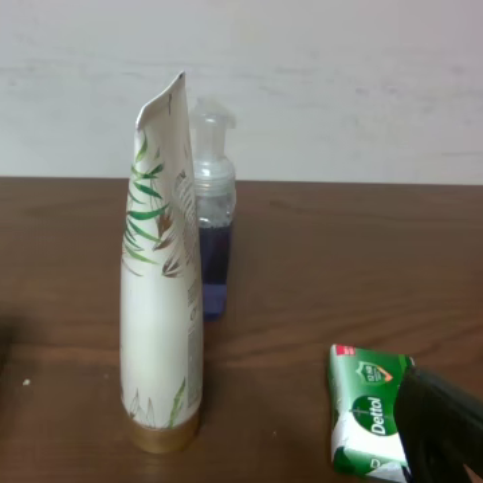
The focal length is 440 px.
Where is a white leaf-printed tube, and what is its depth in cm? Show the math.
Location: (161, 273)
Opposite edges: (122, 262), (199, 262)
Span in the image = 199 - 122 = 77 px
True span ≈ 3.7 cm
Depth = focal length · true span / span in the image = 440 · 3.7 / 77 = 21.1 cm
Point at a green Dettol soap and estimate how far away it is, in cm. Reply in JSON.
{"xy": [366, 370], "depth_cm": 29.0}
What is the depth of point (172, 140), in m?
0.176
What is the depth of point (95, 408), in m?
0.288
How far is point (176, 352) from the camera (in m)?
0.223
